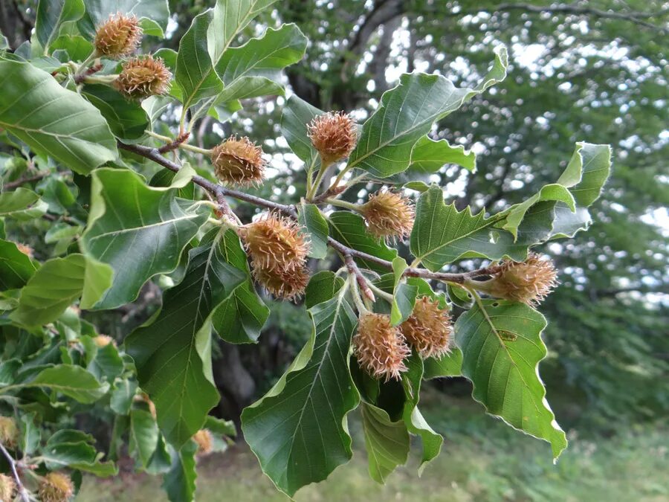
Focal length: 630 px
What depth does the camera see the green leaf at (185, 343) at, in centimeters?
21.9
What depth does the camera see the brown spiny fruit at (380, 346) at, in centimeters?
21.3
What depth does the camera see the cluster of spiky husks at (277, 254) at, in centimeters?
21.9
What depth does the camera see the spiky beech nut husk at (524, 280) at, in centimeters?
22.5
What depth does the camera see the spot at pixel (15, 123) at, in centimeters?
20.4
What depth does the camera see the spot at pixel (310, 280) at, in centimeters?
24.4
